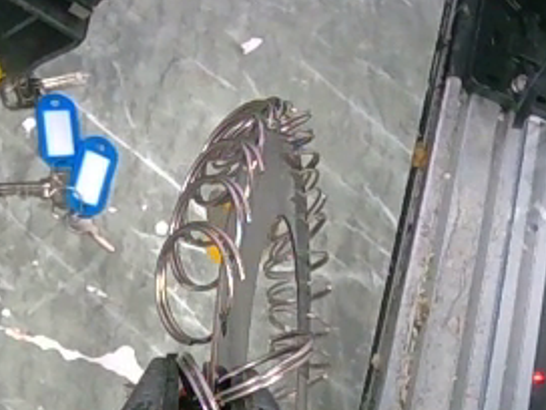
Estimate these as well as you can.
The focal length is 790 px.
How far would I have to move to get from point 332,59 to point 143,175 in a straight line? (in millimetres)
156 mm.
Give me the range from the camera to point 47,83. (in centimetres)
45.4 cm.
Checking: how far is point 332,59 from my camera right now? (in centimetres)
52.4 cm.
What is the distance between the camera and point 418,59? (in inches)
21.5 in.
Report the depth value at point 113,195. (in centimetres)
43.6 cm.
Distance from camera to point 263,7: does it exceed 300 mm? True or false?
True.
